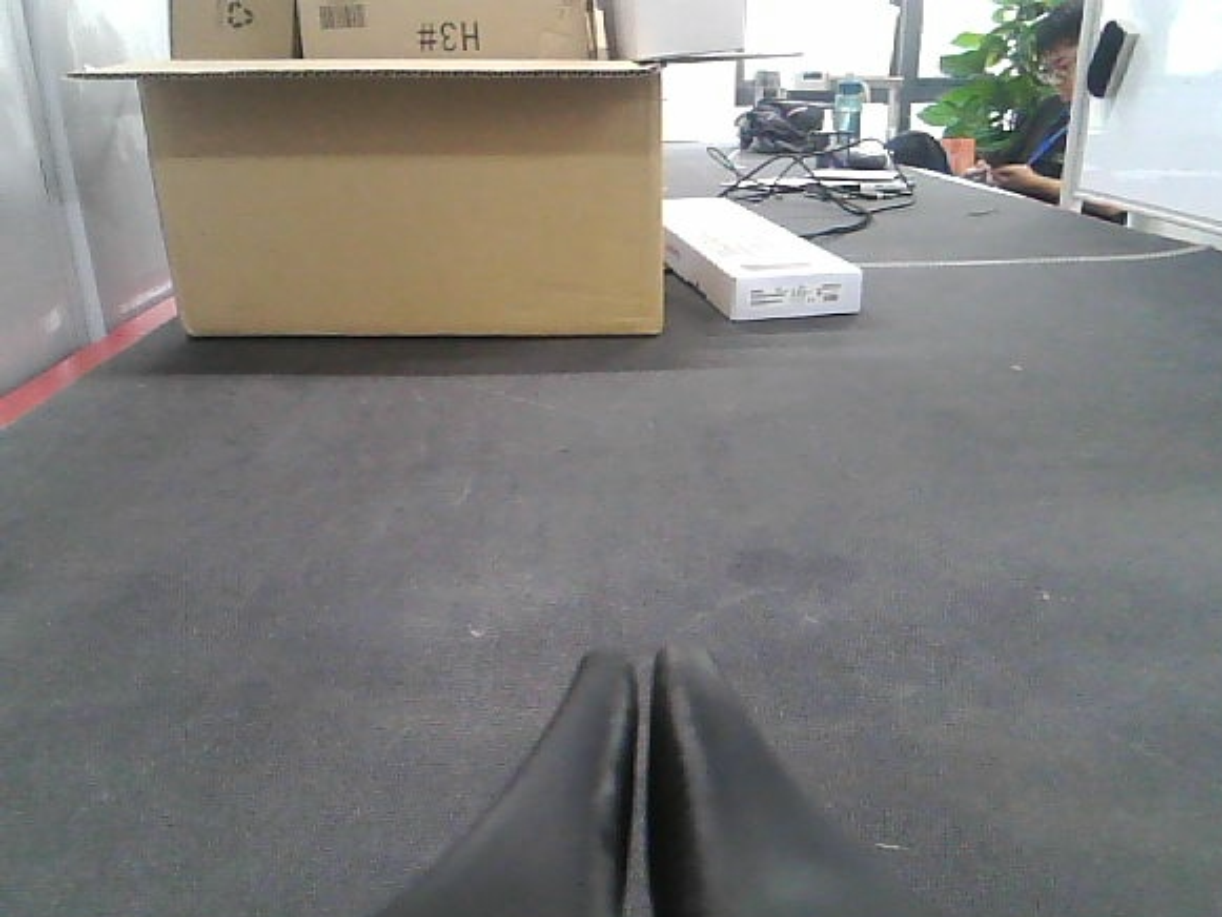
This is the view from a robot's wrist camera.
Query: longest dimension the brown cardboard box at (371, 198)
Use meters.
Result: about 0.435 m
